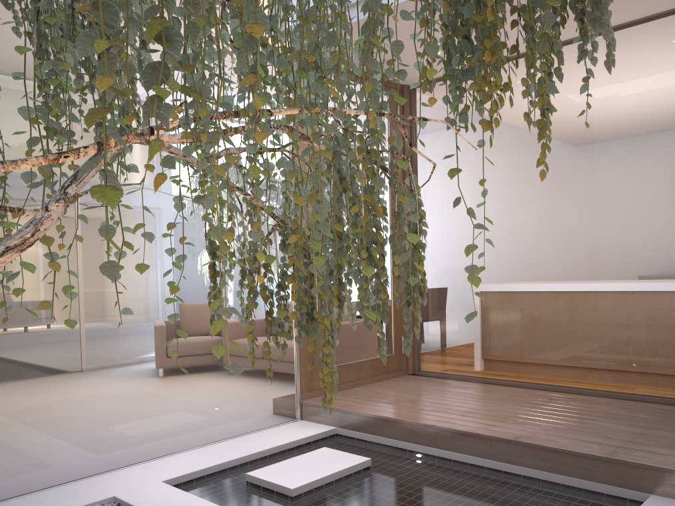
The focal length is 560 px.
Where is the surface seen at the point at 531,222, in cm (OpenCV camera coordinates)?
(137, -23, 394)

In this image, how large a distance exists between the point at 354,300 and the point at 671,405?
2.45 m

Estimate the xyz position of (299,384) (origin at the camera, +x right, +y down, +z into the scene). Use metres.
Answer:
(-0.25, 0.93, 4.13)

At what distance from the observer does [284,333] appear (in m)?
1.66

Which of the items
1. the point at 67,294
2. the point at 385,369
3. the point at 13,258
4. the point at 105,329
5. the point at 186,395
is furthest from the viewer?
the point at 385,369

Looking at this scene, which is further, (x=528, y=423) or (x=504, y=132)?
(x=504, y=132)

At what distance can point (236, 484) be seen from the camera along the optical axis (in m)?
3.09

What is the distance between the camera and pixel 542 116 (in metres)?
1.14

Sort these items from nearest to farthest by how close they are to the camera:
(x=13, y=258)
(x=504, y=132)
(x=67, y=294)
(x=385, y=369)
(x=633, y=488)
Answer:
(x=13, y=258) → (x=67, y=294) → (x=633, y=488) → (x=504, y=132) → (x=385, y=369)

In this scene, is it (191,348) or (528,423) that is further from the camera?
(191,348)

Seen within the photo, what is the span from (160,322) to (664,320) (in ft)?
9.90

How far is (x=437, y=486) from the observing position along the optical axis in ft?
8.89

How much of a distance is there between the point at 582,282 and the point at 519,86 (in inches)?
60.7

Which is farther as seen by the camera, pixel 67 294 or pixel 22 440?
pixel 22 440

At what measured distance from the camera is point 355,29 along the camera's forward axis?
12.7 feet

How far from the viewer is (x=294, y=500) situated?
109 inches

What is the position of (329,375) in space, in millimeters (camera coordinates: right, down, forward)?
(-18, 342, 1616)

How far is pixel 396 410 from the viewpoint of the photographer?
3.58 meters

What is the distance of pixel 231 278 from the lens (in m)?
1.96

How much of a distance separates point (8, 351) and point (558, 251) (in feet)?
10.2

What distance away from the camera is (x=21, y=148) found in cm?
325

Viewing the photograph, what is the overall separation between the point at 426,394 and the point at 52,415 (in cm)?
212

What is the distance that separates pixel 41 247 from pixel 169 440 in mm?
1244
